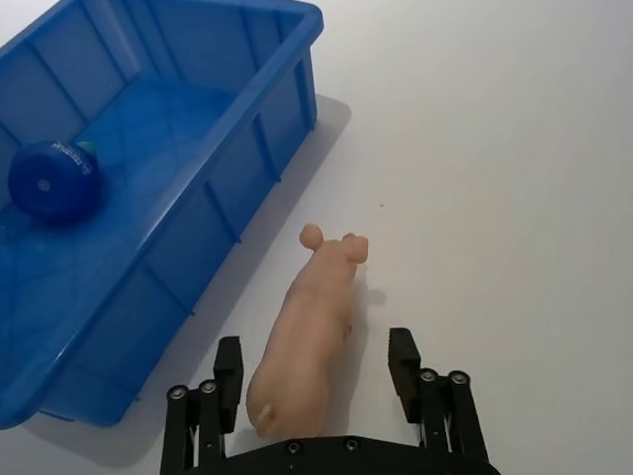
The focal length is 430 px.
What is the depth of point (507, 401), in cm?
18.2
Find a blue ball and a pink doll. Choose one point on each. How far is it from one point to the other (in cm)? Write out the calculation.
Blue ball: at (53, 181), depth ≈ 25.1 cm
Pink doll: at (306, 323), depth ≈ 16.2 cm
Offset across the image ≈ 16.1 cm
Depth offset = 25.1 − 16.2 = 8.9 cm
Distance = √(offset across the image² + depth offset²) = √(16.1² + 8.9²) = 18.4 cm
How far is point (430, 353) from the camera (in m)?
0.20
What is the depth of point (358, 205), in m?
0.25
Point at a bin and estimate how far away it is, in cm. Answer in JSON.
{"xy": [281, 108], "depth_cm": 23.8}
